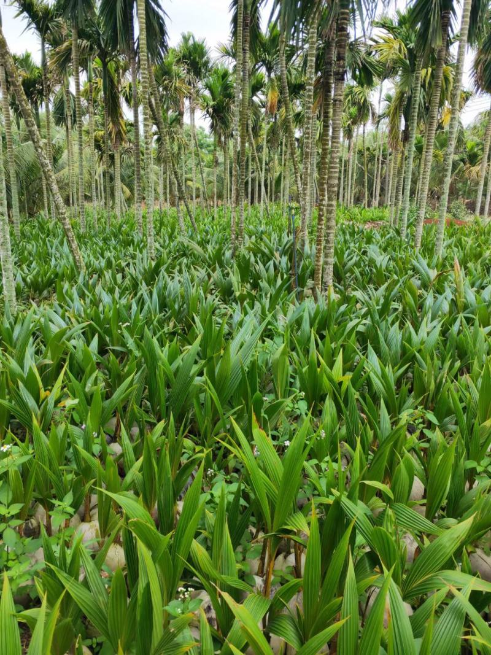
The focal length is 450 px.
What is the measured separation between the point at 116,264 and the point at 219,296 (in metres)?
2.98

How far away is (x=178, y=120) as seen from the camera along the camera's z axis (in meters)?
22.2

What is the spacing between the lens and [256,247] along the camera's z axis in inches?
316

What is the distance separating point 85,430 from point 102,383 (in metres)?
0.53

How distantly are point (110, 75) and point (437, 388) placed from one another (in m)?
13.8

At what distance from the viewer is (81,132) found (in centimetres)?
1134

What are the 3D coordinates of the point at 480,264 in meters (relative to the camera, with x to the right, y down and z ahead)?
(3.79, -1.02, 7.16)

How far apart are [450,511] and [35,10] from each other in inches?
598

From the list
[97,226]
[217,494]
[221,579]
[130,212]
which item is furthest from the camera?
[130,212]

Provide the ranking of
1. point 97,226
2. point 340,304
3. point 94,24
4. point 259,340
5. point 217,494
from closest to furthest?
point 217,494, point 259,340, point 340,304, point 94,24, point 97,226

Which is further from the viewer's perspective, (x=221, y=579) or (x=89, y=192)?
(x=89, y=192)

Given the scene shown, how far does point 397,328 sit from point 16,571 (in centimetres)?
313

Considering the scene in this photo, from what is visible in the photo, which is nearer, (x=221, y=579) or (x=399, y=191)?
(x=221, y=579)

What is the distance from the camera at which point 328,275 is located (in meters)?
5.82

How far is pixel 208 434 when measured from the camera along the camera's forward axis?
2.67m

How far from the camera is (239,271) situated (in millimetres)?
6340

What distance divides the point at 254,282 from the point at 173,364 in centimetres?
338

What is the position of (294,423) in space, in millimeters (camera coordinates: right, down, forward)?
(312, 617, 2850)

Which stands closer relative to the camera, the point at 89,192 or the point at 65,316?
the point at 65,316

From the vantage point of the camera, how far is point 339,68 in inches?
200

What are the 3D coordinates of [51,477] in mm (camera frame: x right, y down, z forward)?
(-911, 705, 2088)

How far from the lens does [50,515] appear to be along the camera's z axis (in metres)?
2.06

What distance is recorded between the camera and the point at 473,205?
48500 mm
